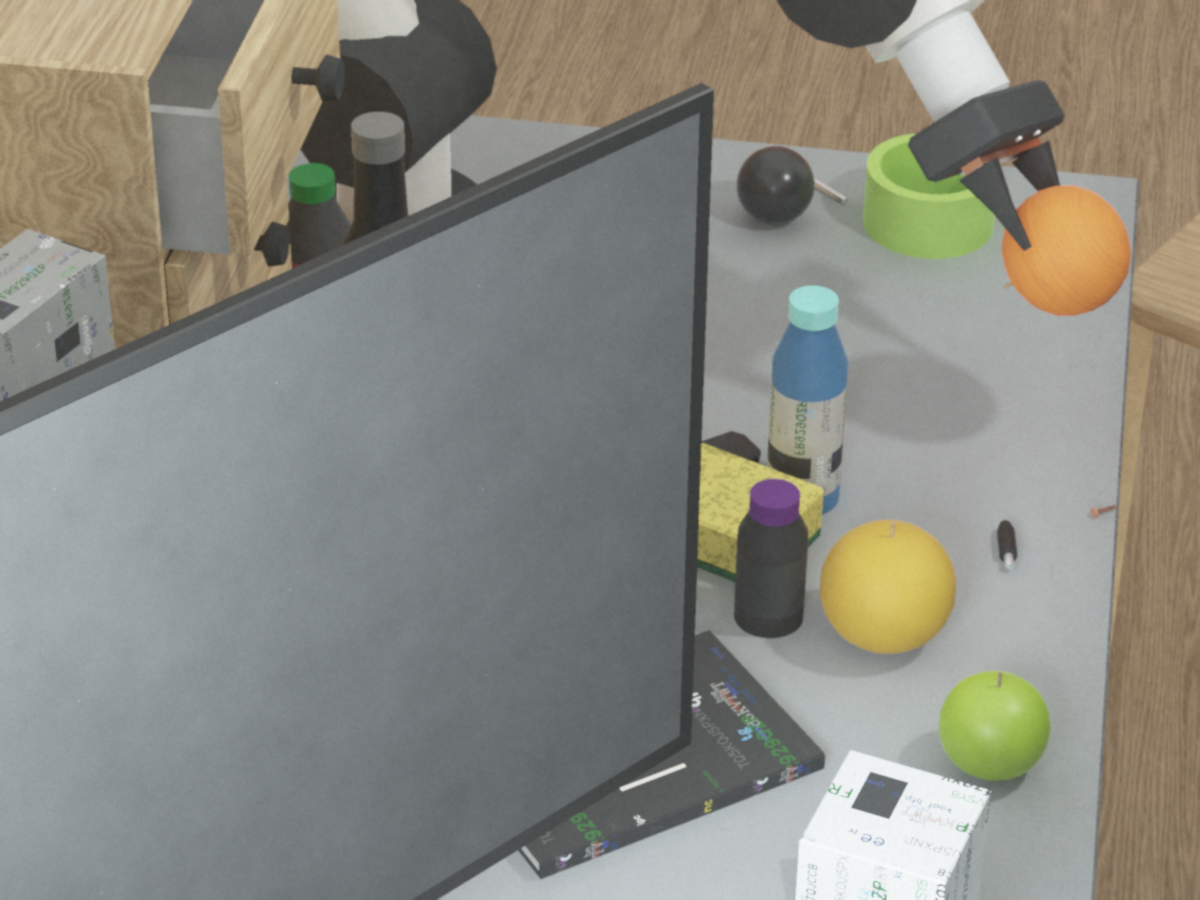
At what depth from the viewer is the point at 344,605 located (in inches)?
52.93

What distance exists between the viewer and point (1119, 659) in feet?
10.599

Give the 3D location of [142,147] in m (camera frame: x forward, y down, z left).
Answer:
(1.721, -0.167, 0.252)

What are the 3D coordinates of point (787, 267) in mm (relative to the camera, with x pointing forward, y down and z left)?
(2216, -130, -133)

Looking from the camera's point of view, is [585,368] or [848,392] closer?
[585,368]

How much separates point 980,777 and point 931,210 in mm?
563

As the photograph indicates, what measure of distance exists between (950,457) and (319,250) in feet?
1.430

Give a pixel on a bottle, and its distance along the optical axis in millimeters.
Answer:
(809,394), 1924 millimeters

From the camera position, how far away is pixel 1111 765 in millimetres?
3098

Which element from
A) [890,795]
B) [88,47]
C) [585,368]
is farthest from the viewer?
[88,47]

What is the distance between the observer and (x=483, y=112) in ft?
13.537

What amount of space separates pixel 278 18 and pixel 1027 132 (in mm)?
481

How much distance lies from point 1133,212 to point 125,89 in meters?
0.870

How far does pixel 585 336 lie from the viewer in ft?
4.511

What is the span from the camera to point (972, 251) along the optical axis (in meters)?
2.235

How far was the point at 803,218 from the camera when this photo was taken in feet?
7.446

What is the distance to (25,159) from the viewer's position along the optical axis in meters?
1.738
